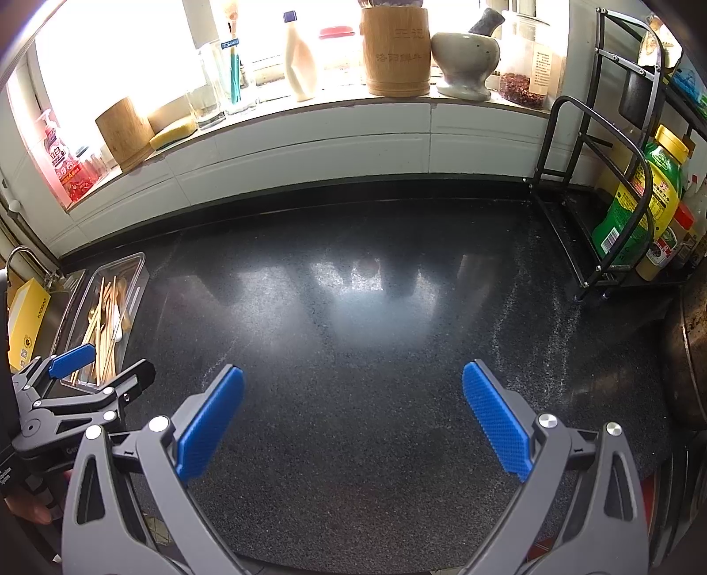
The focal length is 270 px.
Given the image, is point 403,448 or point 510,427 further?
point 403,448

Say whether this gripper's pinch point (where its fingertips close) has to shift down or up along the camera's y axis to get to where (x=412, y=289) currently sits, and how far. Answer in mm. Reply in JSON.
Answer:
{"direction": "up", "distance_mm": 38}

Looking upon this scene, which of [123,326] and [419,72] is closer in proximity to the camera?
[419,72]

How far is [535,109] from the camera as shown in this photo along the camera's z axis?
27.9 cm

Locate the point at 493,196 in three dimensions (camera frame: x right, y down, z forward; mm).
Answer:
(241, -164, 410)

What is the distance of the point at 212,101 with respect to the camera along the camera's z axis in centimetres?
32.0

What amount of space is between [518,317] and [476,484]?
20.3 centimetres

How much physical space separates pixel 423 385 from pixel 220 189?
44.9 cm

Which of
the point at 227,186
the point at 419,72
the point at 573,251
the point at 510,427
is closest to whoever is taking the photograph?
the point at 510,427

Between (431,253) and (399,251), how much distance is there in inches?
1.80

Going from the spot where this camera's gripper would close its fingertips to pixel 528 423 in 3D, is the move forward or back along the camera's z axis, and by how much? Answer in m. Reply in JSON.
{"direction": "back", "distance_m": 0.064}

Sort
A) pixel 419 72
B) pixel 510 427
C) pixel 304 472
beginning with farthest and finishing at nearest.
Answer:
pixel 419 72, pixel 304 472, pixel 510 427

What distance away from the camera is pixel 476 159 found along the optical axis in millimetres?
371

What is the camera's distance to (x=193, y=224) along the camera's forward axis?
18.30 inches

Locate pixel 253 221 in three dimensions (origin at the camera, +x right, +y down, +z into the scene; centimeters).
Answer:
(-18.0, -12.0, 44.4)

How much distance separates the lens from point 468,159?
14.73 inches

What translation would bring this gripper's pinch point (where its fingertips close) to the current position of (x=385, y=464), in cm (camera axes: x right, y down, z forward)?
(2.8, 13.3, 9.5)

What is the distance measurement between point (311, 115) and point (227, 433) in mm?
424

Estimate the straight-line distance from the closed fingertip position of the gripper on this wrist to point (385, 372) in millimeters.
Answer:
161

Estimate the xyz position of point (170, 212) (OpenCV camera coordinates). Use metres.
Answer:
(-0.383, -0.162, 0.450)

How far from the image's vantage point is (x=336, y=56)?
11.90 inches

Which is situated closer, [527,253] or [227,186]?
[527,253]

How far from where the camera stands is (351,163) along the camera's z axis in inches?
15.52

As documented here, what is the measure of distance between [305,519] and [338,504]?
39mm

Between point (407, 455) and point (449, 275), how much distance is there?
224 millimetres

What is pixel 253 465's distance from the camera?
230 millimetres

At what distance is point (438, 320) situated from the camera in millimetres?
305
